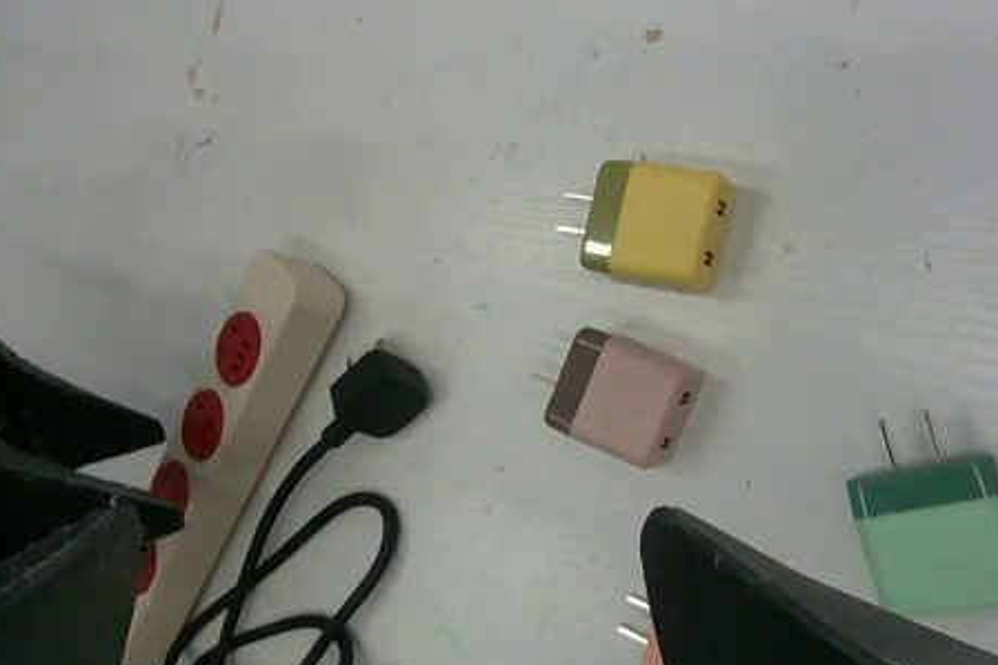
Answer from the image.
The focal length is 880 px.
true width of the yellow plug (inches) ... 1.9
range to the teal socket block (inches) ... 10.1
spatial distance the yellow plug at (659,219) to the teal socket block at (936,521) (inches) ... 5.2
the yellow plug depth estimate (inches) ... 12.1
